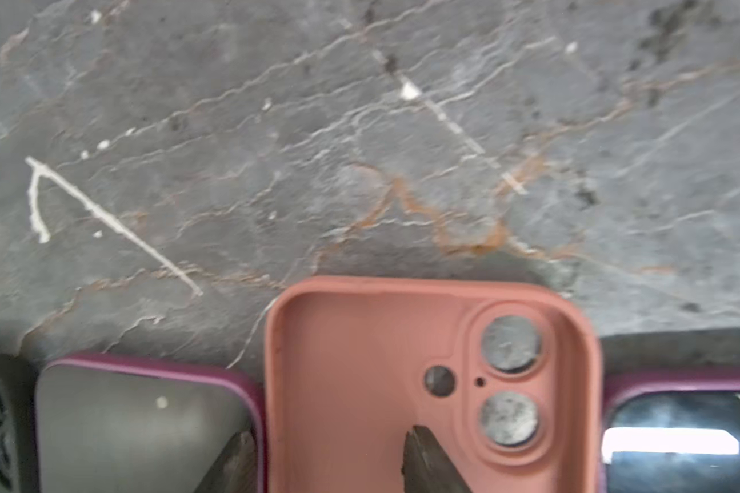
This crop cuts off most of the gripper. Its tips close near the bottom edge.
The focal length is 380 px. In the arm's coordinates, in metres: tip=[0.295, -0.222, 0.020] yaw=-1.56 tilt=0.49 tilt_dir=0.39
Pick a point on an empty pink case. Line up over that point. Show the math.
Empty pink case: at (376, 341)
Spot straight below the gripper: (334, 444)
Error right in the image ≈ 0.011 m
Error up in the image ≈ 0.027 m
Image right, in the arm's axes = (cos(yaw), sin(yaw)) = (cos(-1.56), sin(-1.56)) = (0.011, -1.000)
Image up, in the arm's axes = (-sin(yaw), cos(yaw)) = (1.000, 0.011)
Move = error right × image right + error up × image up = 0.011 × (0.011, -1.000) + 0.027 × (1.000, 0.011) = (0.027, -0.011) m
Goal = tip + move = (0.295, -0.222) + (0.027, -0.011) = (0.322, -0.233) m
Distance to move = √(0.027² + (-0.011)²) = 0.029 m
Lined up already (within 0.02 m)? 0.029 ≥ 0.02, so no
